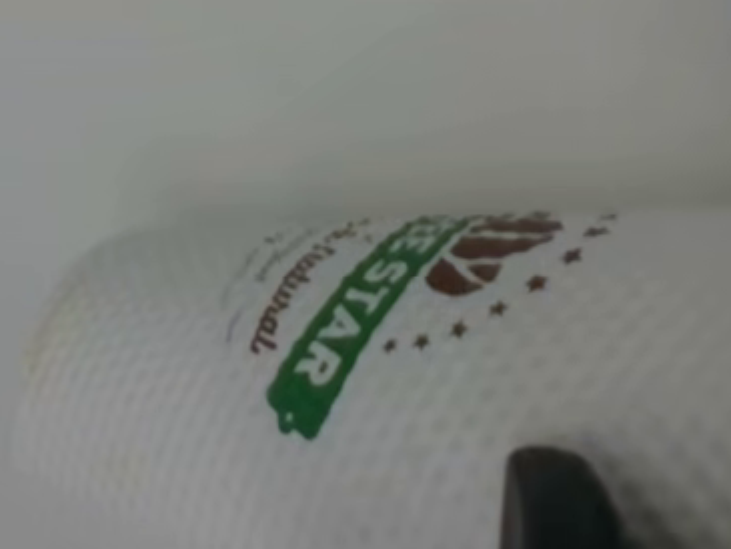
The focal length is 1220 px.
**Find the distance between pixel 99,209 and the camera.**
about 26.7 centimeters

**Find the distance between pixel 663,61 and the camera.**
about 21.8 centimeters

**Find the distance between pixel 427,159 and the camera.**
about 23.6 centimeters

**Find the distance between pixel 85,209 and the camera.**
about 26.9 centimeters

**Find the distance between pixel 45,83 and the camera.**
about 27.4 centimeters

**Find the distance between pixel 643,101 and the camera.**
about 21.9 centimeters

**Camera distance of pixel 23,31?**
about 27.7 centimeters

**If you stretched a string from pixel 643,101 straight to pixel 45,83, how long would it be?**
about 13.3 centimeters

